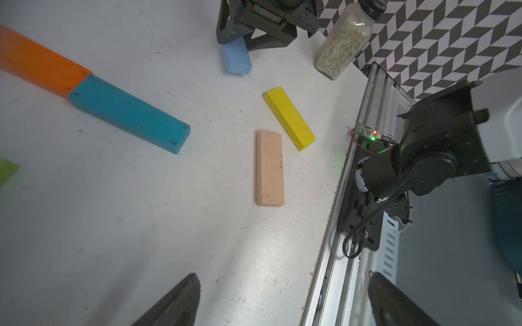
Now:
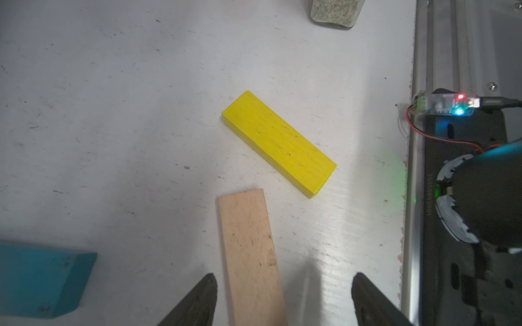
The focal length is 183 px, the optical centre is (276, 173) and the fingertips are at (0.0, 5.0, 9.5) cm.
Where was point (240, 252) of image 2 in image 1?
[267, 156]
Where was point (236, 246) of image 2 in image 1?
[266, 153]
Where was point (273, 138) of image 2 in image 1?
[289, 114]
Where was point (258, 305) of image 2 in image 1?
[273, 180]
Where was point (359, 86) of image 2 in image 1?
[332, 110]
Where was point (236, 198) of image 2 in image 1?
[269, 133]
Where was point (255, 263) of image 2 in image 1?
[273, 163]
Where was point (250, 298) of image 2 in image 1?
[269, 176]
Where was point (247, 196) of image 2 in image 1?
[274, 134]
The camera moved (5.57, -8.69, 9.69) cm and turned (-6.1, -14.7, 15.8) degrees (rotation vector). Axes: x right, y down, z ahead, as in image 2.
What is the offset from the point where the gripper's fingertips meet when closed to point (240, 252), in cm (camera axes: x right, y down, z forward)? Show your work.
Match in image 1: (267, 156)
Lens distortion: small
Without the rotation = (267, 156) rotated by (6.1, 14.7, -15.8) degrees = (307, 132)
Disparity in y = 132 - 252 = -120 px
Pixels from centre = 132 - 173 = -41 px
Depth = (focal length * move down - pixels from centre * move ahead) / disparity = (183 * (-8.69) - (-41) * 9.69) / (-120) = (-1590.27 - (-397.29)) / (-120) = -1192.98 / (-120) = 9.9 cm
Right of the camera ≈ -2.0 cm
Down from the camera ≈ 4.0 cm
Offset = (right, down, depth) - fingertips = (-2.0, 4.0, 9.9) - (0.0, 5.0, 9.5) = (-2.0, -1.0, 0.4) cm
If I closed now, would that point be between the fingertips? maybe
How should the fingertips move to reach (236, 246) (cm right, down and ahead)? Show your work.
Match in image 1: (266, 153)
Lens distortion: small
Without the rotation = (266, 153) rotated by (6.1, 14.7, -15.8) degrees = (305, 130)
Disparity in y = 130 - 246 = -116 px
Pixels from centre = 130 - 173 = -43 px
Depth = (focal length * move down - pixels from centre * move ahead) / disparity = (183 * (-8.69) - (-43) * 9.69) / (-116) = (-1590.27 - (-416.67)) / (-116) = -1173.6 / (-116) = 10.1 cm
Right of the camera ≈ -2.2 cm
Down from the camera ≈ 3.8 cm
Offset = (right, down, depth) - fingertips = (-2.2, 3.8, 10.1) - (0.0, 5.0, 9.5) = (-2.2, -1.2, 0.6) cm
If I closed now, would that point be between the fingertips? maybe
